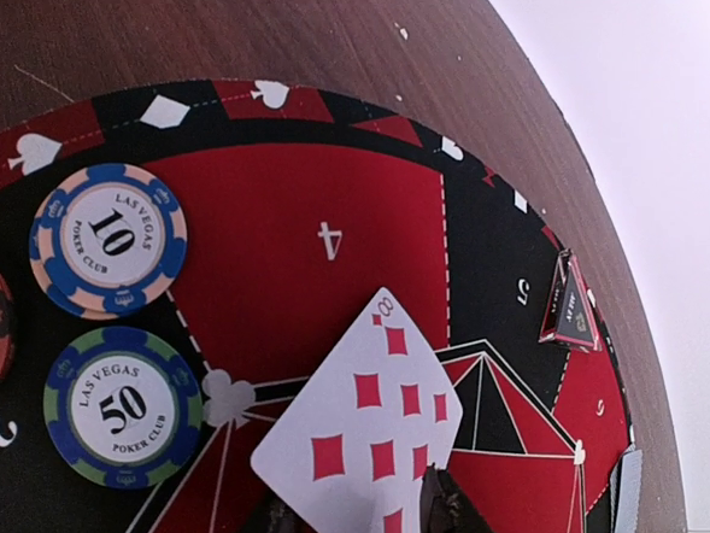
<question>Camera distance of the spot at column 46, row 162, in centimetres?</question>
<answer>Maybe 8.8 cm.</answer>
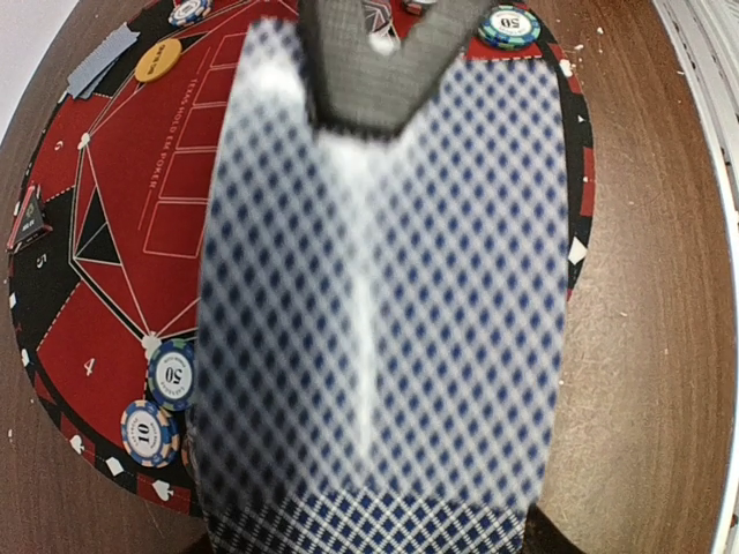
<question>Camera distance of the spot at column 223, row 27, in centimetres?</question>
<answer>Maybe 25.4 cm.</answer>
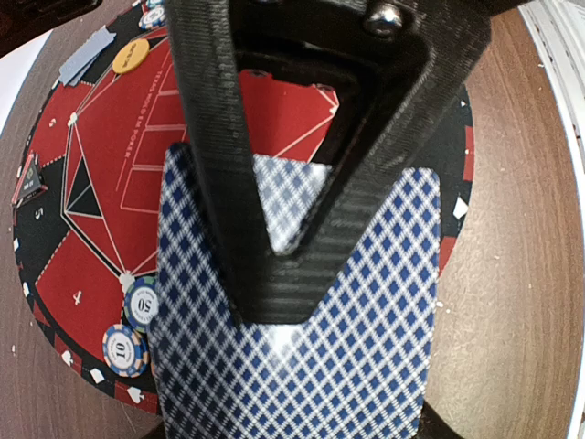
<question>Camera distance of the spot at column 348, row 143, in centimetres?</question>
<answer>Maybe 7.1 cm.</answer>
